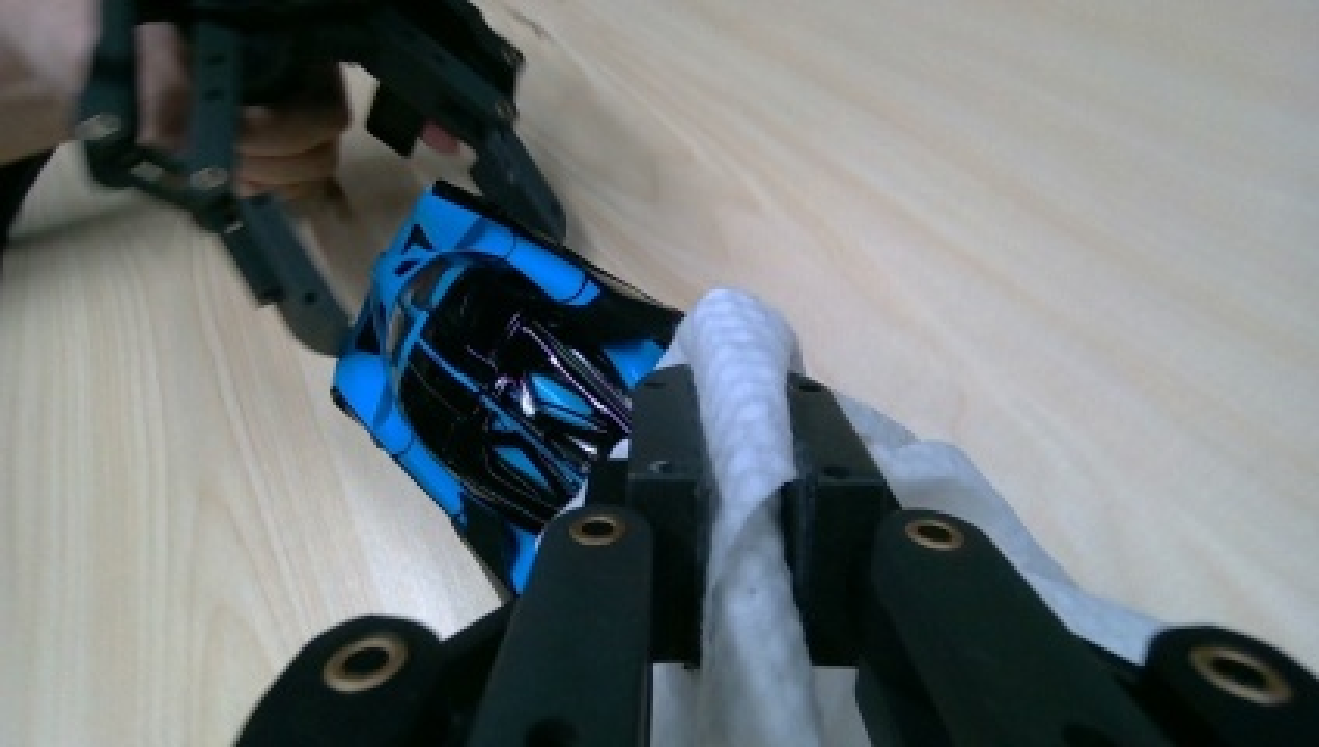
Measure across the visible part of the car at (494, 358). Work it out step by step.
True size ≈ 6.2 cm
Opposite edges: (415, 474), (568, 251)
Size in pixels = √((568 − 415)² + (474 − 251)²) = 270 px
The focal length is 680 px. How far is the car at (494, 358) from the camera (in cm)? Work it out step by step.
Depth = focal length × true size ÷ size in pixels = 680 × 6.2 ÷ 270 = 15.6 cm
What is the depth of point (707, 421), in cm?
9.4
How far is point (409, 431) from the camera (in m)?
0.155
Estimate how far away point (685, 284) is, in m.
0.208
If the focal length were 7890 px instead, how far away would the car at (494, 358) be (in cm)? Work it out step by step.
Depth = focal length × true size ÷ size in pixels = 7890 × 6.2 ÷ 270 = 181.2 cm
